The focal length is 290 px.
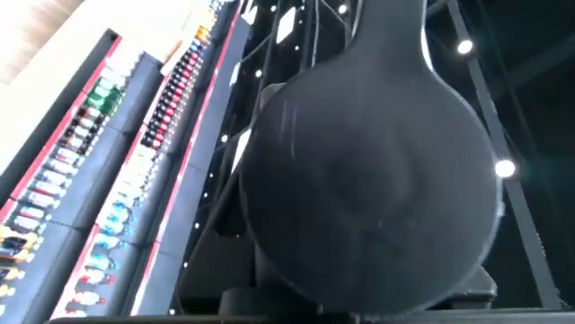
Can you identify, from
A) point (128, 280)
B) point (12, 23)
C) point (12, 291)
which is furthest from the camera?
point (128, 280)

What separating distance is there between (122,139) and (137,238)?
2.866 feet

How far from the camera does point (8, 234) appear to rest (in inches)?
76.91

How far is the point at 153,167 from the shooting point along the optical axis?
105.91 inches

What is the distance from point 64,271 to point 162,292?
734mm

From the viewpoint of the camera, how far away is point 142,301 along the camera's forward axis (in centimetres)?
236.1

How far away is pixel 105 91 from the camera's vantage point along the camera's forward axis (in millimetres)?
2492

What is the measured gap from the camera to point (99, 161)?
2419mm

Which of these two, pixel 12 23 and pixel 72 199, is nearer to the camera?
pixel 12 23

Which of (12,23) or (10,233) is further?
(10,233)

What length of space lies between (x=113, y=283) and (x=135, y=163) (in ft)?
3.302

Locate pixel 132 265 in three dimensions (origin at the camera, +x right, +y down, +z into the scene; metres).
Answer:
(-1.320, 0.880, 2.448)

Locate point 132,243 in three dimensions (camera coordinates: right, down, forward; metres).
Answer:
(-1.337, 0.706, 2.481)

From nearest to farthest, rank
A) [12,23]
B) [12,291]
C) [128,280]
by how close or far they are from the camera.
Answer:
[12,23]
[12,291]
[128,280]

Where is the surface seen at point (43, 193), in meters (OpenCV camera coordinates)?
(-1.819, 0.245, 2.136)

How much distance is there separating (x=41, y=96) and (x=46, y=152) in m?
2.280

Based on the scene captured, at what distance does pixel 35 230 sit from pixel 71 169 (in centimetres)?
49.1

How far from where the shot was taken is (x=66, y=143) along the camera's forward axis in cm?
226.9

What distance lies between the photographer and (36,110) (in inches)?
15.81

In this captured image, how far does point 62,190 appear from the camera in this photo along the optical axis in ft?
7.265

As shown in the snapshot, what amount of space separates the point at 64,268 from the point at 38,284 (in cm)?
16.5

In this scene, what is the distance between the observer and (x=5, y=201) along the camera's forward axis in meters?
2.004

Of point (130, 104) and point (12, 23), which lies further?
point (130, 104)
